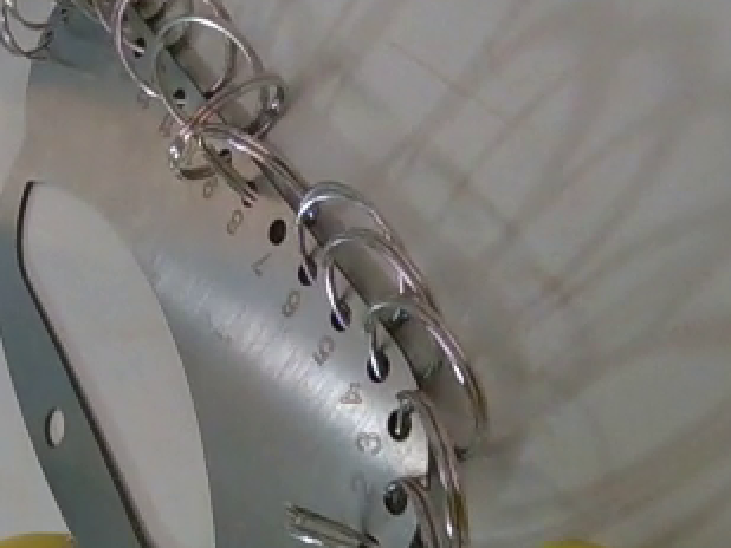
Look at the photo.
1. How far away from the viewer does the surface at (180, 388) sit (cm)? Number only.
16.0
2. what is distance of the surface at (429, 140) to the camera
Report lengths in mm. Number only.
132
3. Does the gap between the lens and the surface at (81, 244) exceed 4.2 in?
yes
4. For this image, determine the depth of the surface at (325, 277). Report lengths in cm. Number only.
14.0
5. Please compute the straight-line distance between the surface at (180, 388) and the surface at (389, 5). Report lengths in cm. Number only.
7.3
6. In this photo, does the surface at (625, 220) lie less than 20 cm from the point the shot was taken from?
yes
